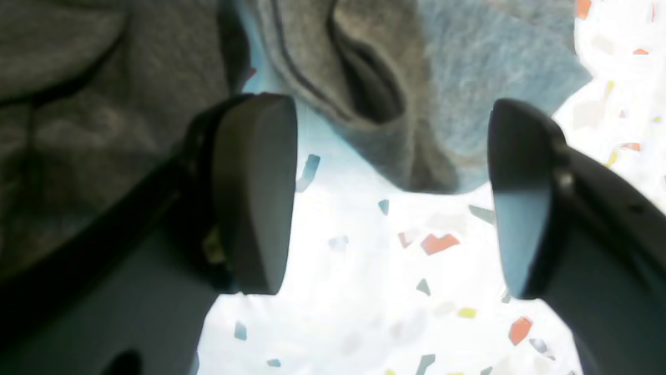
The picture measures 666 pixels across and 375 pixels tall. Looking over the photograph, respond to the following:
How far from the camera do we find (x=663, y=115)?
0.198 m

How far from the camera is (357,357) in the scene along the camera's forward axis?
18.5cm

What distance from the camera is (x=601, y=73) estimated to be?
7.27 inches

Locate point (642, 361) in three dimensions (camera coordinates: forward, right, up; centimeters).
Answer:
(6.2, 4.5, -2.5)

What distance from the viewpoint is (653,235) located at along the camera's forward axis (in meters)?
0.063

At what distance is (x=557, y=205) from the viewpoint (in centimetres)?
7.7

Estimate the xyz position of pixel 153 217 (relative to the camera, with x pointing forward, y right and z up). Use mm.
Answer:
(78, -28, -5)

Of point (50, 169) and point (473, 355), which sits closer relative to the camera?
point (50, 169)

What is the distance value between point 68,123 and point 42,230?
0.029 m

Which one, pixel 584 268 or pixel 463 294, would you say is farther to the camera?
pixel 463 294

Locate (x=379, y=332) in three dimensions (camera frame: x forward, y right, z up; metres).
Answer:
(0.185, 0.019, -0.058)

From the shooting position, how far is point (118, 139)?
0.449 feet

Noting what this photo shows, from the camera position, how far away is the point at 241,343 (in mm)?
171

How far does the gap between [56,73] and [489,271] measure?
16.6 cm

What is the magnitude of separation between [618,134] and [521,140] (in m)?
0.138

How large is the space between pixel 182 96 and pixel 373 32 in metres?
0.058

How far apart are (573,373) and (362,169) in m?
0.156

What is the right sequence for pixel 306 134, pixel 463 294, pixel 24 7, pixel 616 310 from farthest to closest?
1. pixel 463 294
2. pixel 306 134
3. pixel 24 7
4. pixel 616 310

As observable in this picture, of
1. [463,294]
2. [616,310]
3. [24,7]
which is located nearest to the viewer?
[616,310]

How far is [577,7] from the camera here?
175 millimetres

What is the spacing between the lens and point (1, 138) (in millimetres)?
121

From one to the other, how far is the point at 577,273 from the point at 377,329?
11.9 centimetres

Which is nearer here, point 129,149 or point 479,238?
point 129,149
